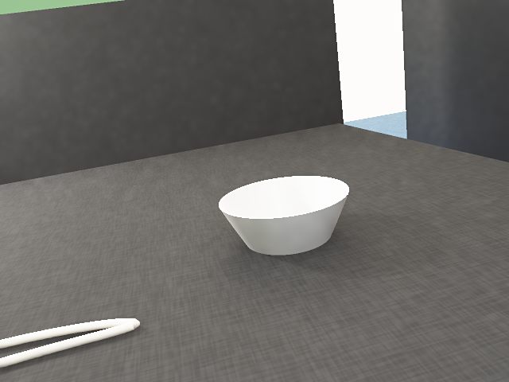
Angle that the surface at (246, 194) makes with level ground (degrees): 66
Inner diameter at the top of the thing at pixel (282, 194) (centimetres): 12
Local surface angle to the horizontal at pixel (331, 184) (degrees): 67
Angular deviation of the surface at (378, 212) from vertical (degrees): 90
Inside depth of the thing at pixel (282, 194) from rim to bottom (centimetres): 4
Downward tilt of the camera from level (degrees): 16
